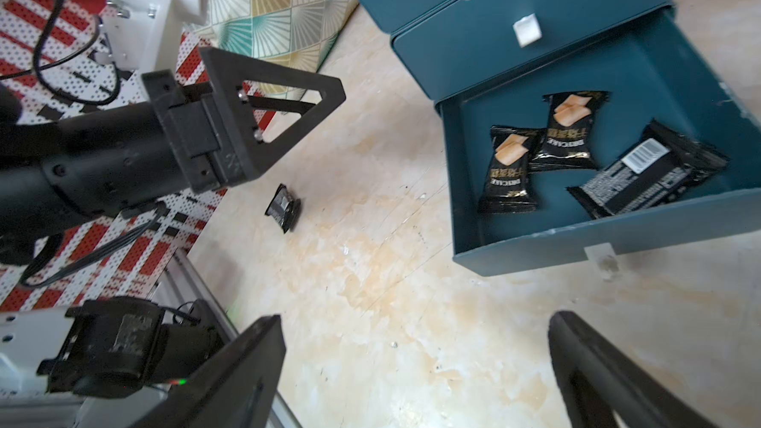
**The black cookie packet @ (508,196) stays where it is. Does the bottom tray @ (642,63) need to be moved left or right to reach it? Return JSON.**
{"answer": "left"}

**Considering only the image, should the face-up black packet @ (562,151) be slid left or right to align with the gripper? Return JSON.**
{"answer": "left"}

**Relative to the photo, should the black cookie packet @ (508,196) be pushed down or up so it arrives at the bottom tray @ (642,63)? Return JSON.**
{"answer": "up"}

